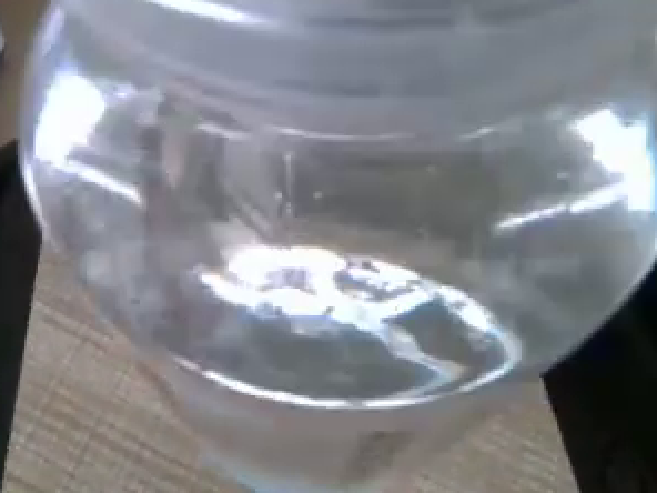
<question>Is distance camera to point (129, 380) smaller than 30 centimeters?
a: Yes b: No</question>
<answer>a</answer>
<question>Is distance camera to point (94, 363) smaller than 10 centimeters?
a: No b: Yes</question>
<answer>a</answer>
<question>Less than 49 centimeters from the camera: is that where point (43, 374) is?
a: Yes b: No</question>
<answer>a</answer>
<question>Depth to point (118, 436), please.
a: 39 centimeters b: 20 centimeters</question>
<answer>b</answer>
<question>Where along the depth axis is point (496, 423), counting from the camera?
a: 22 centimeters b: 40 centimeters</question>
<answer>a</answer>
<question>How far from the camera would you say point (431, 469) is?
a: 144 centimeters b: 76 centimeters c: 21 centimeters d: 40 centimeters</question>
<answer>c</answer>
